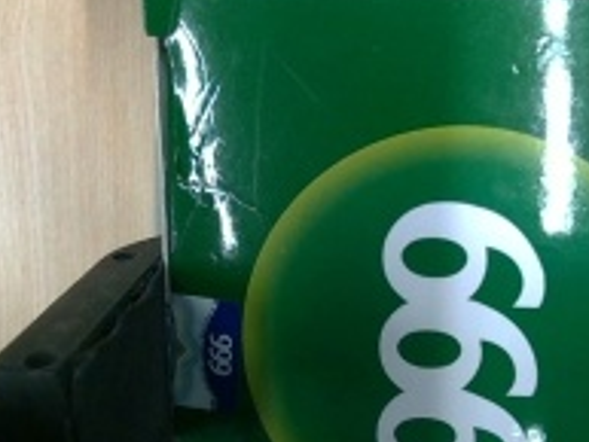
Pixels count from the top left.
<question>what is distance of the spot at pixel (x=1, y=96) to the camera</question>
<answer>9 inches</answer>
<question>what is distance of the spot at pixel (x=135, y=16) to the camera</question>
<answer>9 inches</answer>
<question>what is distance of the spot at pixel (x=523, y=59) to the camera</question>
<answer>3 inches</answer>
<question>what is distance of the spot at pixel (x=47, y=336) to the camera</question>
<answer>3 inches</answer>
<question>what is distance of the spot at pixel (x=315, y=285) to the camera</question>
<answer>3 inches</answer>
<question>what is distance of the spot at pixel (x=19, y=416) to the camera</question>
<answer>3 inches</answer>
